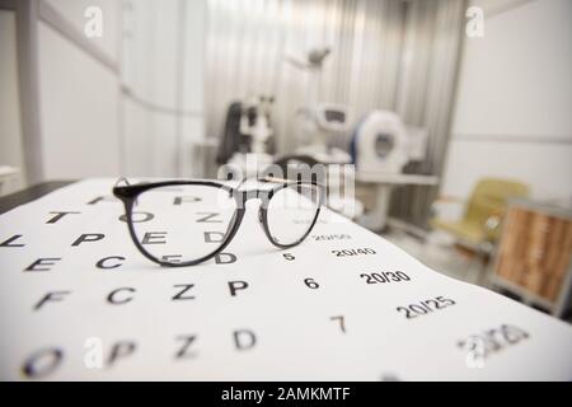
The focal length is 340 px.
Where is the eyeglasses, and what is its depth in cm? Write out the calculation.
Position in the image: (212, 216)
Opposite edges: (129, 221), (322, 204)
Size in the image = √((322 − 129)² + (221 − 204)²) = 194 px
Physical size ≈ 14.8 cm
Distance = focal length × physical size / size in the image = 340 × 14.8 / 194 = 25.9 cm
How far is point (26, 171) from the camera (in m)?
0.35
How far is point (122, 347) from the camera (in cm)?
13.9
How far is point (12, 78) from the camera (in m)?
0.33
